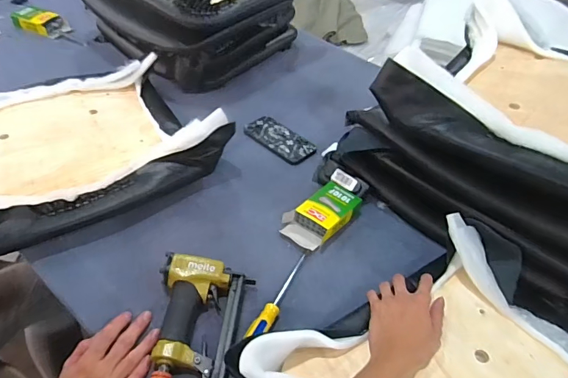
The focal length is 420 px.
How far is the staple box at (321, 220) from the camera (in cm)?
77.5
